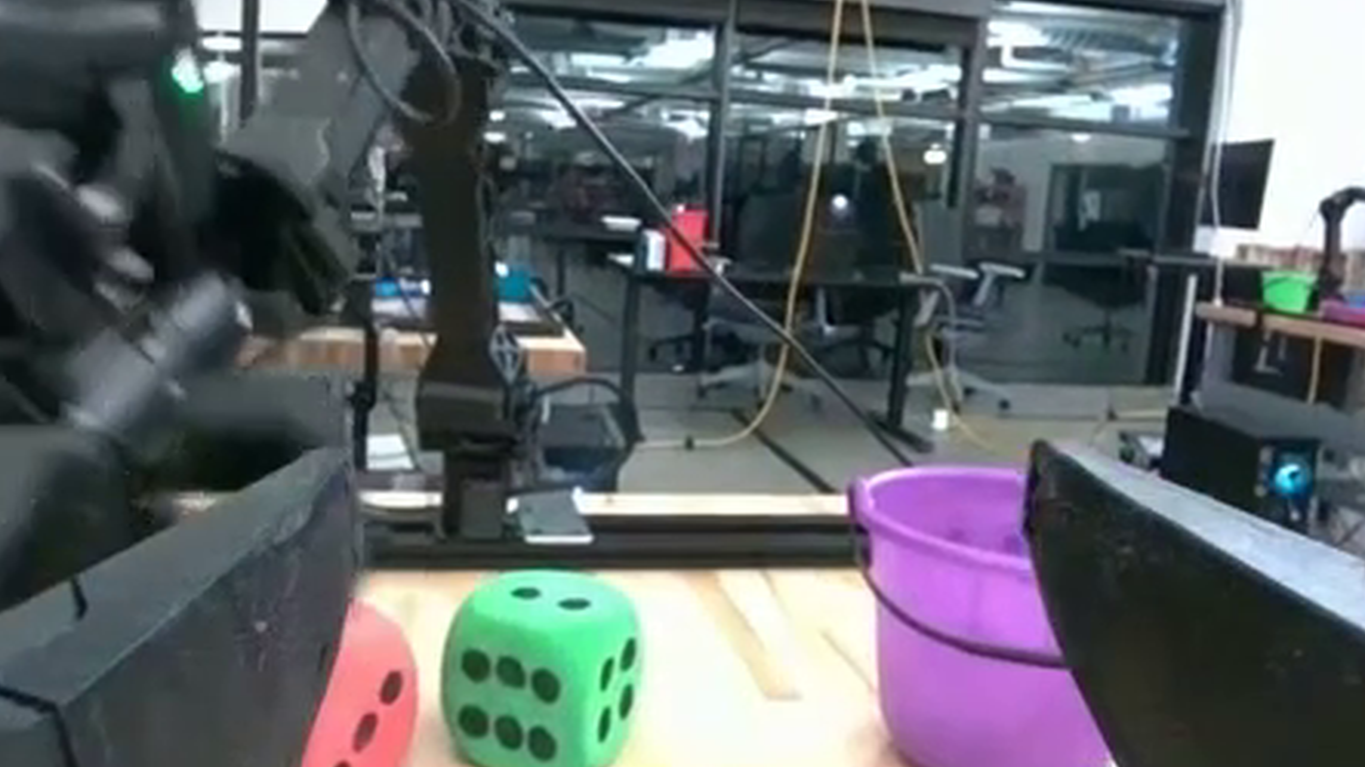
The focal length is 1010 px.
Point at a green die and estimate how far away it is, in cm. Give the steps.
Location: (543, 645)
Edges: (445, 664), (634, 689)
Size in the image = √((634 − 445)² + (689 − 664)²) = 191 px
Physical size ≈ 9.4 cm
Distance from the camera = focal length × physical size ÷ size in the image = 1010 × 9.4 ÷ 191 = 49.7 cm
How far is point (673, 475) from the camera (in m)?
3.406
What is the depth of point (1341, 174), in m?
3.725
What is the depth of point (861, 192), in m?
4.521
